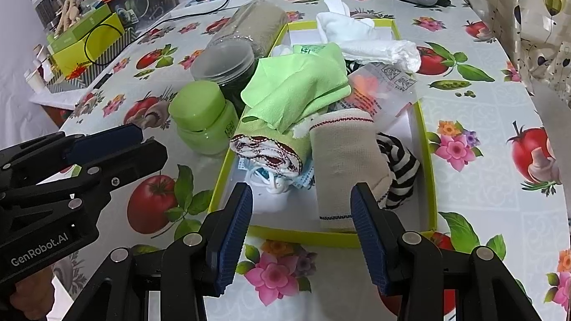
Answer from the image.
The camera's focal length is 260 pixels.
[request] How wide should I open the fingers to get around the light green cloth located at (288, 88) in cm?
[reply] about 7.8 cm
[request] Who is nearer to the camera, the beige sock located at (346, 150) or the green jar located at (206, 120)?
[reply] the beige sock
